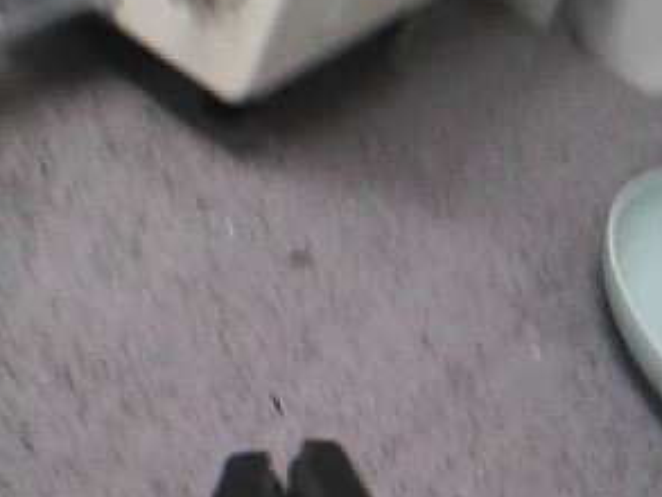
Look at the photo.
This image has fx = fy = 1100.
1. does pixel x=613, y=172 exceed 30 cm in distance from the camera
yes
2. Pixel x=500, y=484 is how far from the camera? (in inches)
The camera is 13.9 in from pixel x=500, y=484.
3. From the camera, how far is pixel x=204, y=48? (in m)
Depth: 0.404 m.
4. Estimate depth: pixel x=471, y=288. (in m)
Maybe 0.424 m.
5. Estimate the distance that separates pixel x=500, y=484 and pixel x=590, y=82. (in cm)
My estimate is 30.7 cm.
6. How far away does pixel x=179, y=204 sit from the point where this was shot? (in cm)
Roughly 39.6 cm from the viewpoint.
